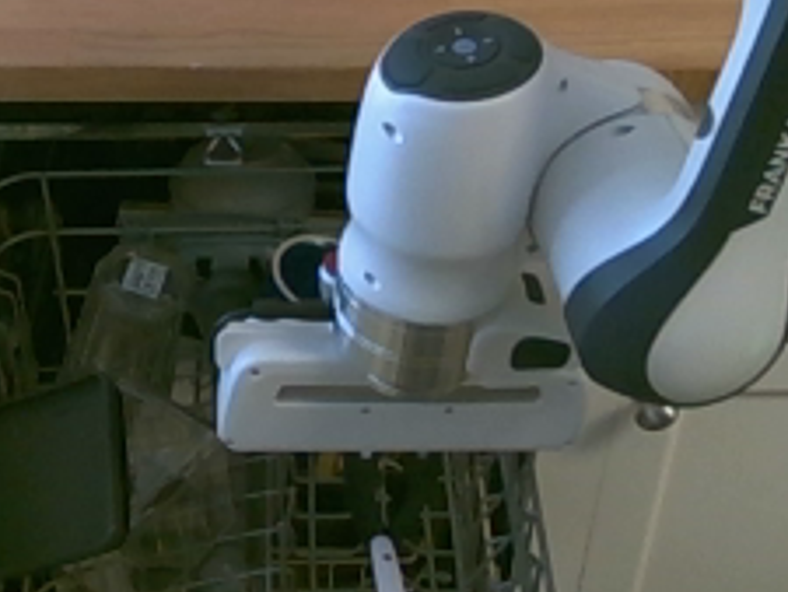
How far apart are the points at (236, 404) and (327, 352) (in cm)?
5.8
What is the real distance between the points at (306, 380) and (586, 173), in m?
0.190
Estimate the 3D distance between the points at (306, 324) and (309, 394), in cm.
4.1
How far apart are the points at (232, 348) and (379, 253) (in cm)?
11.0
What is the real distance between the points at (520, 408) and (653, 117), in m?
0.187
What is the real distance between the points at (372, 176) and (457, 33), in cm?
7.4
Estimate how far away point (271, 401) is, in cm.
72.4
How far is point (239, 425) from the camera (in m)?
0.735
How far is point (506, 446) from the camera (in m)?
0.755
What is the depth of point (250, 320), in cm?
70.4
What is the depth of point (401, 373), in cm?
68.1
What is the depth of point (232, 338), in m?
0.713
